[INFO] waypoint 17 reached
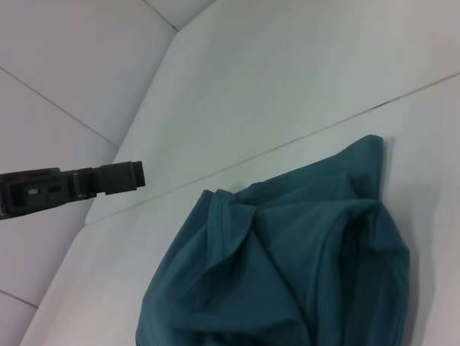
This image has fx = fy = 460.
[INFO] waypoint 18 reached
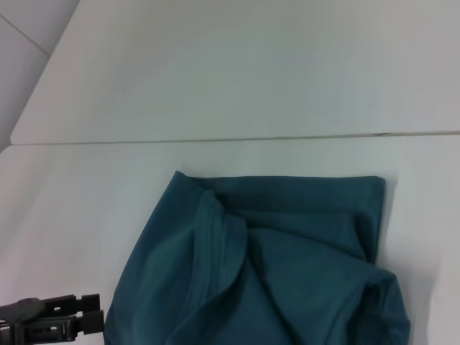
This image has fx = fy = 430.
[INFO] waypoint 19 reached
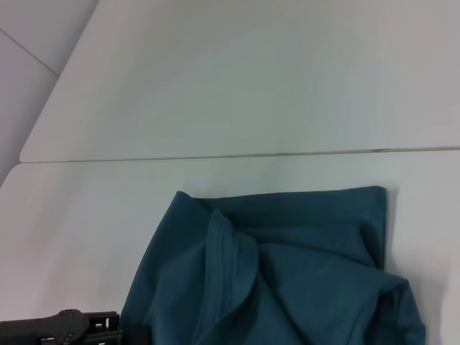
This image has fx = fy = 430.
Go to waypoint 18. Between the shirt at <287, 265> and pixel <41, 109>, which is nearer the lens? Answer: the shirt at <287, 265>
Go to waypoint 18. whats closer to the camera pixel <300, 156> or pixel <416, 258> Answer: pixel <416, 258>
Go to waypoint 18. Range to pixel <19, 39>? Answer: 861 mm
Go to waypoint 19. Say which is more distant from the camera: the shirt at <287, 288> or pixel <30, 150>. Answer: pixel <30, 150>
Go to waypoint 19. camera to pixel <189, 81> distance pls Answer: 664 mm
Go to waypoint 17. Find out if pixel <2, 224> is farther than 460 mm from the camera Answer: yes
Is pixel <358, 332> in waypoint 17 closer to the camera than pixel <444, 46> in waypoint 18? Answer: yes
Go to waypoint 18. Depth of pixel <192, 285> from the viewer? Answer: 409 mm
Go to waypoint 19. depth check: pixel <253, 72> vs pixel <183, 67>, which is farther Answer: pixel <183, 67>
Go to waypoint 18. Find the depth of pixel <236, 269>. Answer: 383 mm
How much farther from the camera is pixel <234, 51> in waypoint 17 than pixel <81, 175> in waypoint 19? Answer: 150 mm
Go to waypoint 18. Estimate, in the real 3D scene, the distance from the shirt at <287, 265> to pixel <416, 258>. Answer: 103 mm
